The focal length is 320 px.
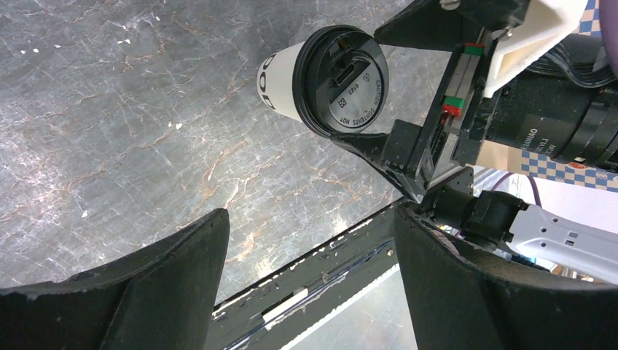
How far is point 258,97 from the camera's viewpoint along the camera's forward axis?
0.33m

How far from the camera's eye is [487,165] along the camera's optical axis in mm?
545

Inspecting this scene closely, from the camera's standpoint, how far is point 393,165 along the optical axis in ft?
0.43

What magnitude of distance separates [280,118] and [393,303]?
1.327 feet

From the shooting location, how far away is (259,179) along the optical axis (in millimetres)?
358

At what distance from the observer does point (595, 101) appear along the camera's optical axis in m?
0.13

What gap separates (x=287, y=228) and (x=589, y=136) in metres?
0.32

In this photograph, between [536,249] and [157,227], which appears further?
[536,249]

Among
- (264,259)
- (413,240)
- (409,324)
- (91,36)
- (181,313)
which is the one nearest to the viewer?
(181,313)

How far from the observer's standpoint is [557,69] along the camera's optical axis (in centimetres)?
13.3

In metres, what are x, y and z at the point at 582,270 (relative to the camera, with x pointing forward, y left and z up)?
(0.364, -0.313, -0.110)

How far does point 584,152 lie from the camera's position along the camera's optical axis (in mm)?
139

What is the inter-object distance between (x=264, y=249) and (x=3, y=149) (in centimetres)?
25.4

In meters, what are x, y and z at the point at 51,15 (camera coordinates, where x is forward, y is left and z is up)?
(0.229, 0.192, 0.117)

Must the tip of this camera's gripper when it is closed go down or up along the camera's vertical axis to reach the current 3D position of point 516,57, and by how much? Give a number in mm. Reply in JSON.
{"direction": "up", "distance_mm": 59}

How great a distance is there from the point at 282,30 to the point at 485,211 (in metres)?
0.37

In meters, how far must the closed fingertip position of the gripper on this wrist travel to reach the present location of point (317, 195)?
0.26

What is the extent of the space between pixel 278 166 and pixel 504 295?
0.32m

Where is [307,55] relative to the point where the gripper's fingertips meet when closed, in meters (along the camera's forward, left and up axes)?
(0.079, 0.003, 0.106)

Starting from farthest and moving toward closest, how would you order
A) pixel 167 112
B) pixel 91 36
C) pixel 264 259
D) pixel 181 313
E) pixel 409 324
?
pixel 409 324
pixel 264 259
pixel 167 112
pixel 91 36
pixel 181 313

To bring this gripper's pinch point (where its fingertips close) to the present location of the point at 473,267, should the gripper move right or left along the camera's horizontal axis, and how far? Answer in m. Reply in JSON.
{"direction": "right", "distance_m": 0.042}

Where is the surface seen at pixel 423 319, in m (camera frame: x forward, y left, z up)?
(0.108, -0.038, -0.049)

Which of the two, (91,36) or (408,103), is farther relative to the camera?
(408,103)

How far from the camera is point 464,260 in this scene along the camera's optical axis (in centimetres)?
8.5

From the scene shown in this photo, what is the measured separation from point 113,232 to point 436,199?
0.46 meters

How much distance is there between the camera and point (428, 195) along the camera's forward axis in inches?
20.85

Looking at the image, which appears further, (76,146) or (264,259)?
(264,259)
